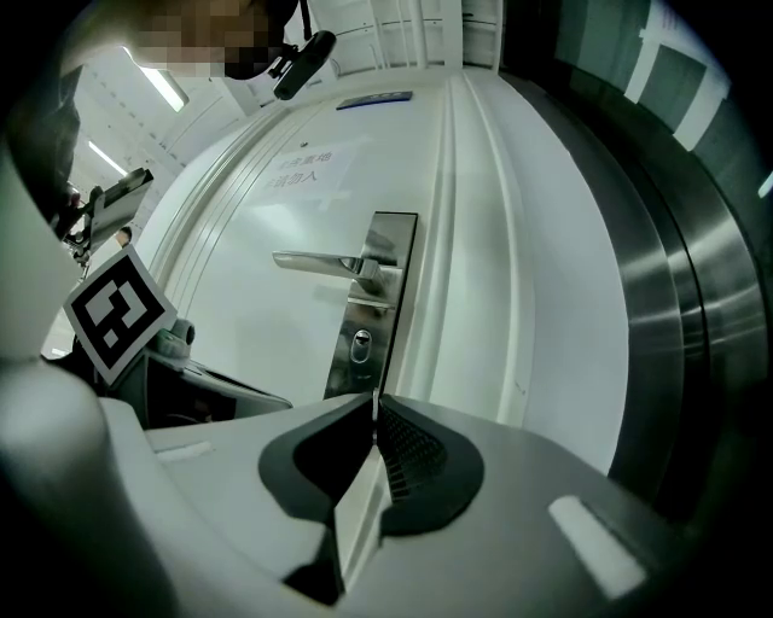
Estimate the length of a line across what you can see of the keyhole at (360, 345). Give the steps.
Real size ≈ 3.8 cm
Endpoints: (358, 362), (363, 330)
Size in the image = √((363 − 358)² + (362 − 330)²) = 32 px
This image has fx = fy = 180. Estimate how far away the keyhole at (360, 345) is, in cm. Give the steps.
Depth = focal length × real size / size in the image = 180 × 3.8 / 32 = 21.4 cm
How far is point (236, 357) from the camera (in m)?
0.252
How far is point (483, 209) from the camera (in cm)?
19.5
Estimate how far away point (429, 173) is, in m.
0.289
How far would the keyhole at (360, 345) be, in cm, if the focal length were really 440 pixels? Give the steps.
Depth = focal length × real size / size in the image = 440 × 3.8 / 32 = 52.2 cm
